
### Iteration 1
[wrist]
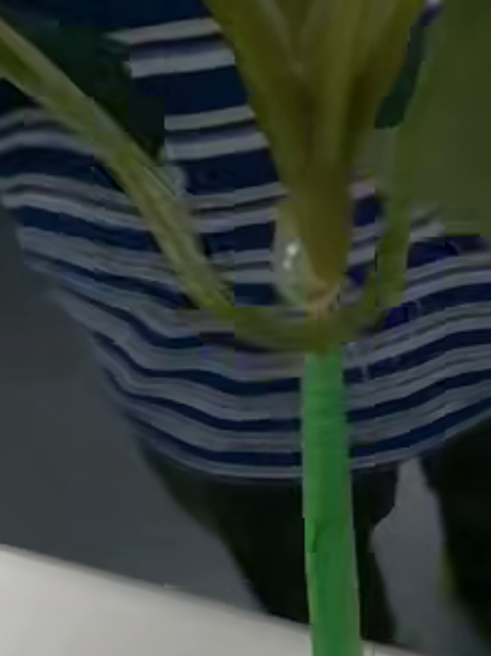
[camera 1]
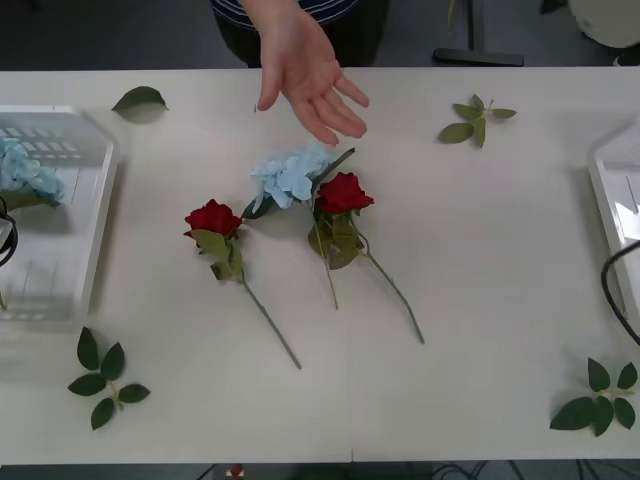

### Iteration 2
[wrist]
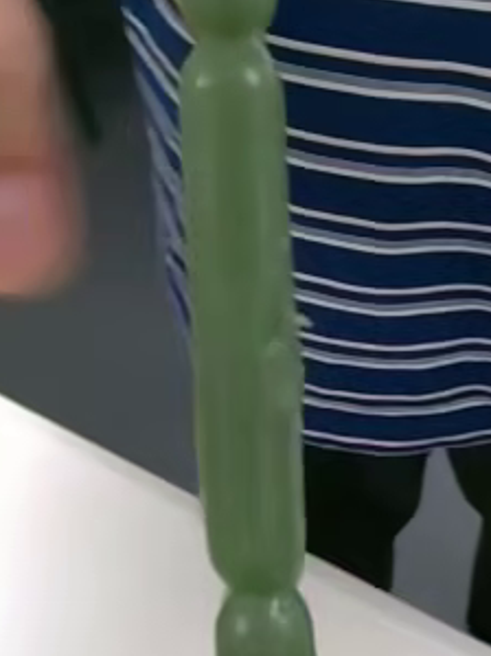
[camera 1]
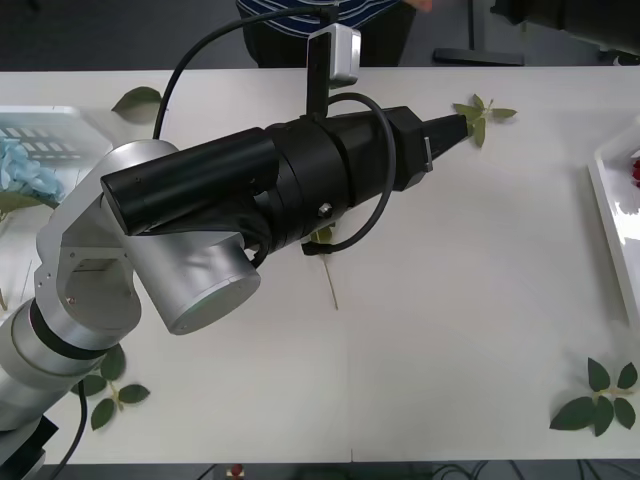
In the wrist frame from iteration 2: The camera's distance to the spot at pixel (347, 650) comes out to 0.45 m.
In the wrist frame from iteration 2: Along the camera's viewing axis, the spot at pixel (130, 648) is 0.47 m out.
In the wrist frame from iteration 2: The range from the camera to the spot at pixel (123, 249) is 1.87 m.
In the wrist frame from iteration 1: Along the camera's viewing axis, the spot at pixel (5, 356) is 1.81 m out.
